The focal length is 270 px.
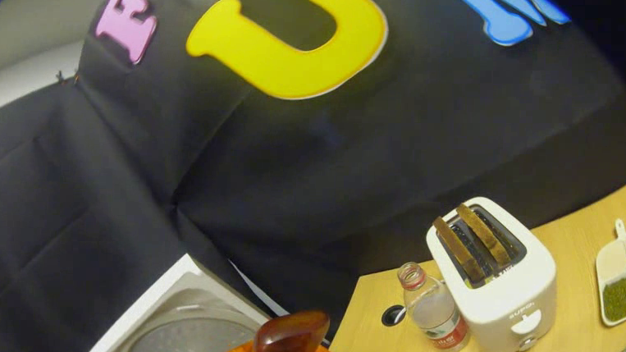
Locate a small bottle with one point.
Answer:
[434,312]

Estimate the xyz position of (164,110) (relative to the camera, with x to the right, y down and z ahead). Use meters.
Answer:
(-0.333, -0.192, 0.531)

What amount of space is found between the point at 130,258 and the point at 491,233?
0.911 meters

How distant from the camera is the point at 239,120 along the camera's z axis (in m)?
0.512

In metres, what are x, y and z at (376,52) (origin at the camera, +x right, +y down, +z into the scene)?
(0.105, -0.225, 0.369)

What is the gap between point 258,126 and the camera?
1.677ft

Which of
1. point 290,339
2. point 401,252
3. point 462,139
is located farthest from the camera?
point 401,252

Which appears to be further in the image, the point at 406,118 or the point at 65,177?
the point at 65,177

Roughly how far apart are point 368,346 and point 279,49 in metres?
0.660

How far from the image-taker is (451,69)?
33.0cm

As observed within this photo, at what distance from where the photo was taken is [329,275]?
603 mm

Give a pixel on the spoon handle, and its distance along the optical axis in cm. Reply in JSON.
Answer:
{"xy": [282, 349], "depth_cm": 7.0}

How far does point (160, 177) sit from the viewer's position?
59.2 centimetres

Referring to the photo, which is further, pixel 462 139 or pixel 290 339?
pixel 462 139

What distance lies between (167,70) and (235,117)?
220 mm

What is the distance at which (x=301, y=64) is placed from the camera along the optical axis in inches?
16.29

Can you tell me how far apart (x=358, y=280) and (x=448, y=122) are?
0.461 metres

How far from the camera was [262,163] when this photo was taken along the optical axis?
21.26 inches

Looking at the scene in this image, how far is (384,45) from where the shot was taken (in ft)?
1.188

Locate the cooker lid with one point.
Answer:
(180, 336)
